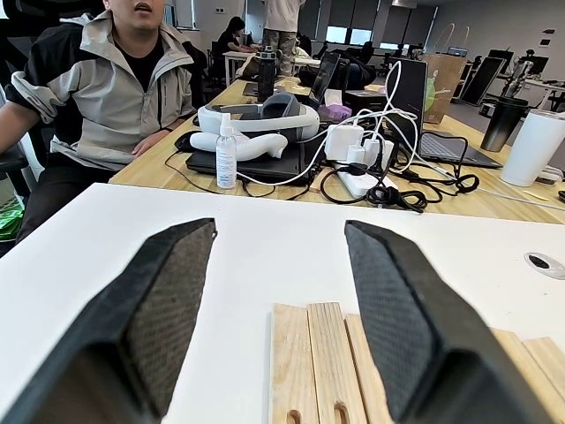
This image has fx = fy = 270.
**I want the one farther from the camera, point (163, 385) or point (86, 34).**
point (86, 34)

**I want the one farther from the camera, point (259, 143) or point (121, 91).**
point (121, 91)

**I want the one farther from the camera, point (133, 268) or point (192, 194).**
point (192, 194)

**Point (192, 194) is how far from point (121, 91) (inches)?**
21.7

